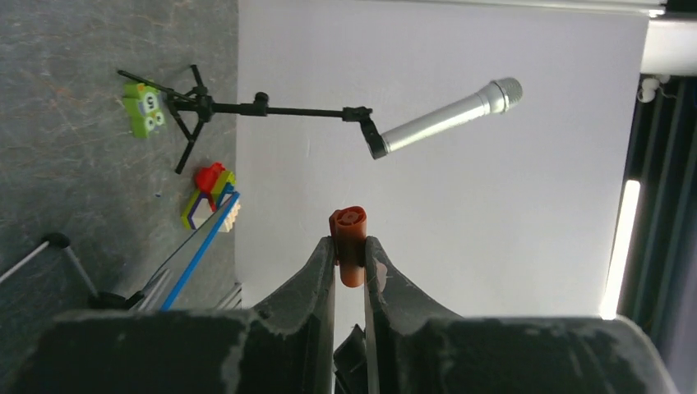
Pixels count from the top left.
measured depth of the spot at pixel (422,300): 3.2 in
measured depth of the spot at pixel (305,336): 2.7 in
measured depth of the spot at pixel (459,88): 32.4 in
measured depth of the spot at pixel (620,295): 88.7 in
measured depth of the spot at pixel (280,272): 36.0 in
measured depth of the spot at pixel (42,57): 13.0 in
